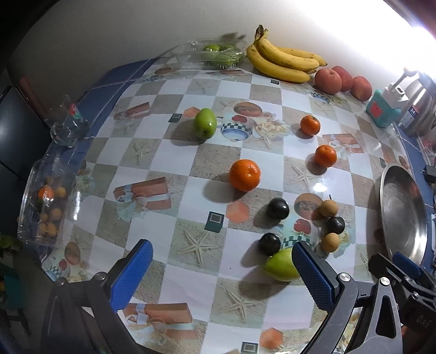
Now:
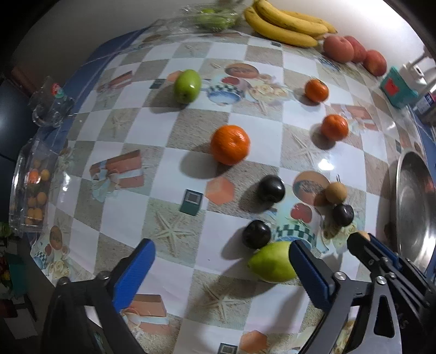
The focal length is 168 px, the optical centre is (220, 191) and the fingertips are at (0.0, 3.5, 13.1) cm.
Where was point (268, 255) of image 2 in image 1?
[281, 258]
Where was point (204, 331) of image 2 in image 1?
[227, 332]
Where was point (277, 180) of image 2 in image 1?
[282, 201]
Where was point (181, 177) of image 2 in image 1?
[204, 201]
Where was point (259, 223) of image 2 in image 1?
[271, 235]
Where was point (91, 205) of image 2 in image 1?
[116, 224]
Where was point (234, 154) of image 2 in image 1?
[250, 182]
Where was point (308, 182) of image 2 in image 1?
[306, 202]
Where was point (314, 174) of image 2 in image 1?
[311, 196]
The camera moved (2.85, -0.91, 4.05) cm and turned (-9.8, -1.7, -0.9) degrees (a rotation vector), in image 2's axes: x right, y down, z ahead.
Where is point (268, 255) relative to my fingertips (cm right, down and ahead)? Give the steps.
In image 1: (281, 258)
Lens distortion: too large to triangulate
Depth by eye ≈ 12.7 cm
Right of the camera ≈ 4.0 cm
Down from the camera ≈ 5.3 cm
From the fingertips = (right, down, depth) - fingertips = (4.0, 5.3, 12.7) - (0.0, 3.5, 13.1) = (4.0, 1.8, -0.4) cm
Between the fingers? maybe
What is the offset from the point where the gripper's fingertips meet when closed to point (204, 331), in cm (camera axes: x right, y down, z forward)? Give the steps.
In image 1: (227, 332)
Lens distortion: noticeable, but triangulation still works here
With the camera's turn undone = (227, 332) rotated by (9.8, 1.7, 0.9) degrees = (229, 289)
Parallax in y = 289 - 331 = -42 px
Pixels from centre = 289 - 191 = 98 px
Depth = (focal length · move down - pixels from centre · move ahead) / parallax = (168 · (-0.91) - 98 · 4.05) / (-42) = (-152.88 - 396.9) / (-42) = -549.78 / (-42) = 13.1 cm
Right of the camera ≈ -1.7 cm
Down from the camera ≈ 14.9 cm
From the fingertips = (right, down, depth) - fingertips = (-1.7, 14.9, 13.1) - (0.0, 3.5, 13.1) = (-1.7, 11.4, 0.0) cm
Between the fingers? no
